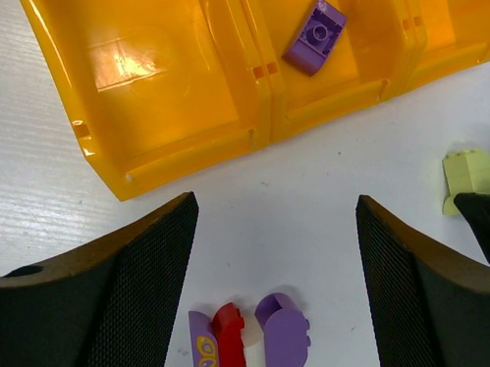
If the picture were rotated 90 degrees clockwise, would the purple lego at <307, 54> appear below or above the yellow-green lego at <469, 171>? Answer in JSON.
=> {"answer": "above"}
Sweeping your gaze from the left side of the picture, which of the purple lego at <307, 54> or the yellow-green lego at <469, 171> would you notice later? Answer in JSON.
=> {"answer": "the yellow-green lego"}
